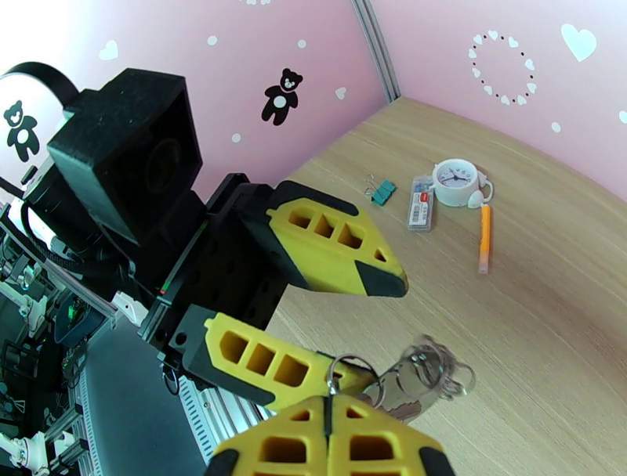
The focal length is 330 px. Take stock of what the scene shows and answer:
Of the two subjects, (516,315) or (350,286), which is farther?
(516,315)

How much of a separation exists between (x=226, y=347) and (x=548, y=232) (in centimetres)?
53.4

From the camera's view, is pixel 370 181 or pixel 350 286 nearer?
pixel 350 286

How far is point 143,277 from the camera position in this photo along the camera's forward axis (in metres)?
0.149

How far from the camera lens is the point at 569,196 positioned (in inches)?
18.48

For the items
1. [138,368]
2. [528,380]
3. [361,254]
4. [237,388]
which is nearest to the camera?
[237,388]

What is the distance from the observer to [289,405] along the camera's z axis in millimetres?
100

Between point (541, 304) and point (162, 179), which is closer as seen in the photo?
point (162, 179)

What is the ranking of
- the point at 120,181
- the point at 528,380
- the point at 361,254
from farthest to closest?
the point at 528,380 → the point at 361,254 → the point at 120,181

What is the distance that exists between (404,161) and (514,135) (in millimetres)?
268

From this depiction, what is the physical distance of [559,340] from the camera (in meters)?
0.348

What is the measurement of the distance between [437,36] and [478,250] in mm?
502

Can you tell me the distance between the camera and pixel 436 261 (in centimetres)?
51.0

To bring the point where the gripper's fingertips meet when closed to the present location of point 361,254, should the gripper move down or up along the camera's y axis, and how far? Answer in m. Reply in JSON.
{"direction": "up", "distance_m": 0.046}

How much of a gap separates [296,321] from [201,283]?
1.372 feet

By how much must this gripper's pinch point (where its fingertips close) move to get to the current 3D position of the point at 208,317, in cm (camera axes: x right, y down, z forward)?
(-4.5, -2.3, 2.4)

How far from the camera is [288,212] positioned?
5.43 inches

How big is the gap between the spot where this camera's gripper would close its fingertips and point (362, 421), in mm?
19

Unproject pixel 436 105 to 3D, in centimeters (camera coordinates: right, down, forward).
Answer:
(29.6, -37.7, 78.7)

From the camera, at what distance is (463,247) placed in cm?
50.3

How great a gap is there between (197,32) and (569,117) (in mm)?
784

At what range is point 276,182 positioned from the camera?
34.83 inches

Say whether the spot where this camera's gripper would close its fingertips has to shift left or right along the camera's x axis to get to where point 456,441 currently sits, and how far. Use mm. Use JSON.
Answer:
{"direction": "right", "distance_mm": 163}

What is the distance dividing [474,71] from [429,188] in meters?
0.311

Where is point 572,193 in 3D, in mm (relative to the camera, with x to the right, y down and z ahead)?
(458, -97, 468)

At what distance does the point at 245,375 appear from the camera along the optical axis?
0.105 metres

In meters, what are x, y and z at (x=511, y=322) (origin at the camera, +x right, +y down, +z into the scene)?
(0.262, 0.107, 0.399)
